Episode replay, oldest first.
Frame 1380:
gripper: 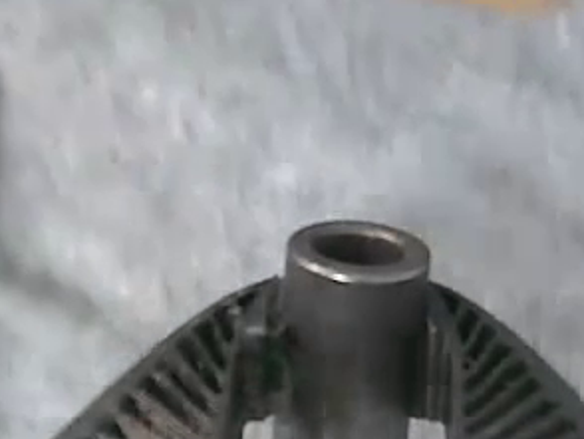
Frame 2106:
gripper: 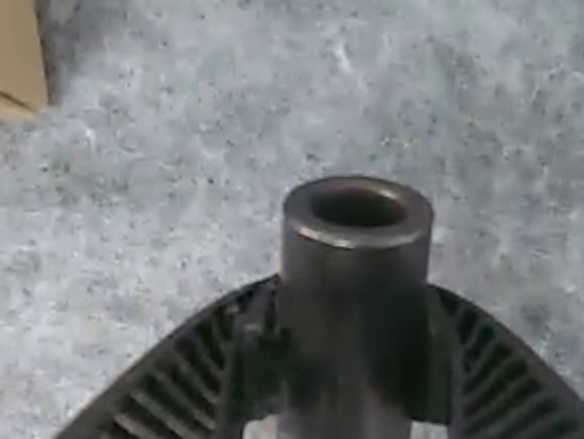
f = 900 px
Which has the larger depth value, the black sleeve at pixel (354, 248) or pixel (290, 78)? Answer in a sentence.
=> For the black sleeve at pixel (354, 248) versus pixel (290, 78), the deeper object is pixel (290, 78).
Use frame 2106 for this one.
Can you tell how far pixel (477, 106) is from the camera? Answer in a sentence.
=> The distance between the lens and pixel (477, 106) is 6.1 in.
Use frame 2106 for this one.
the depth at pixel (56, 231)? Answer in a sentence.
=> From the lens, pixel (56, 231) is about 6.6 in away.
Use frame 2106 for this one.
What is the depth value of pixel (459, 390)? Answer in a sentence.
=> Pixel (459, 390) appears at a camera distance of 4.3 in.
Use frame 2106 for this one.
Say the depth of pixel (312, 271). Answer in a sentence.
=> Along the camera's viewing axis, pixel (312, 271) is 4.5 in out.
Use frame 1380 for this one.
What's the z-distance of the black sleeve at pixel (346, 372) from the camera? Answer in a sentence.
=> Judging by eye, the black sleeve at pixel (346, 372) is 4.6 in from the camera.
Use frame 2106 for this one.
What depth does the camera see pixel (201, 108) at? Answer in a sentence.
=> The distance between the lens and pixel (201, 108) is 6.4 in.
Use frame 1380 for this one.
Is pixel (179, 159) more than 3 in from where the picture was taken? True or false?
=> true
